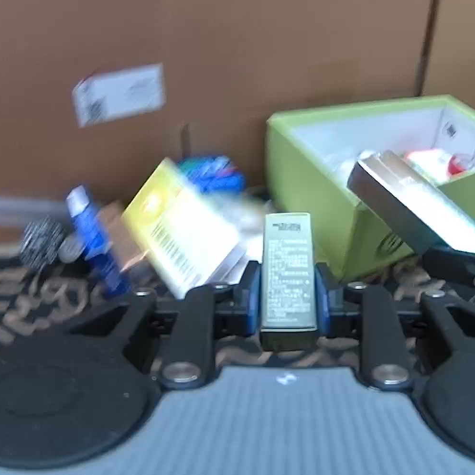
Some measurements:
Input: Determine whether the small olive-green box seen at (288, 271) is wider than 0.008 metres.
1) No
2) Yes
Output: 2
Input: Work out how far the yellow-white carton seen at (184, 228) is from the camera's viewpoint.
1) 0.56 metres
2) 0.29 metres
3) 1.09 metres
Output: 2
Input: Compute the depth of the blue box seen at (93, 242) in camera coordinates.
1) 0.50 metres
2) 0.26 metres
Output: 2
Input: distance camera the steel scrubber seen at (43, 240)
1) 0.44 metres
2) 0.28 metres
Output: 2
